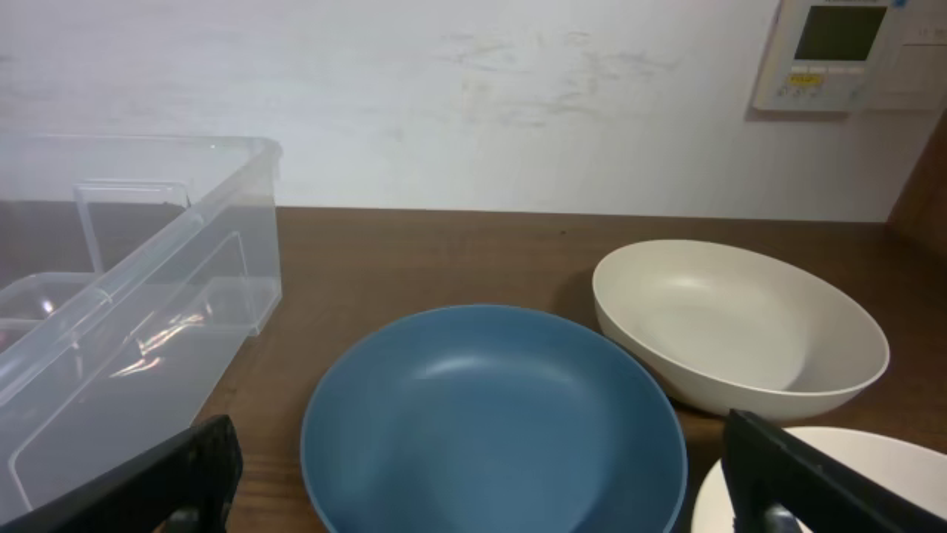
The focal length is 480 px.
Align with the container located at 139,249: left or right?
Going by the photo, left.

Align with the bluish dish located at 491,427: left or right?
Going by the photo, right.

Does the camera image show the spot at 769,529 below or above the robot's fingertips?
In the camera image, the spot at 769,529 is below the robot's fingertips.

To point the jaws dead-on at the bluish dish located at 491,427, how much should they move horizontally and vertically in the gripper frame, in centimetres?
Move 1.4 centimetres to the right and 15.6 centimetres down.

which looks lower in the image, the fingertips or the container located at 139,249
In the image, the fingertips appear lower than the container located at 139,249.

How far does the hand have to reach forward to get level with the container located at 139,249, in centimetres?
That'd be 14.2 centimetres.

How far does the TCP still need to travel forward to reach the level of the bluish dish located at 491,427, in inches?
Around 6.7 inches to go.

